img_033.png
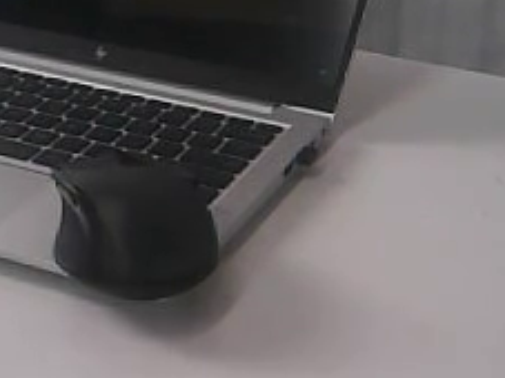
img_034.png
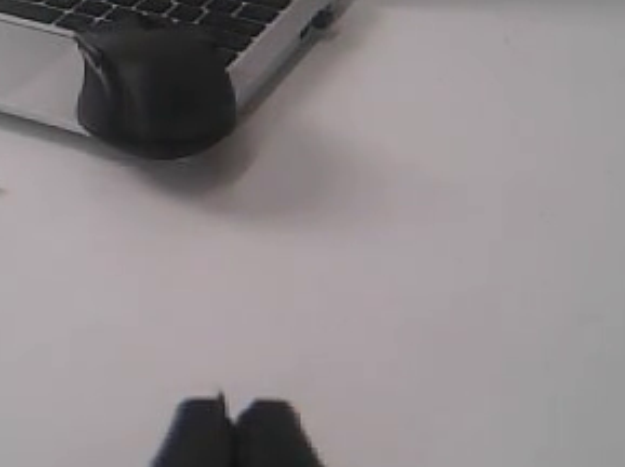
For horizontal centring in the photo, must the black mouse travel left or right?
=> right
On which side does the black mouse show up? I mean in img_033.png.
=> left
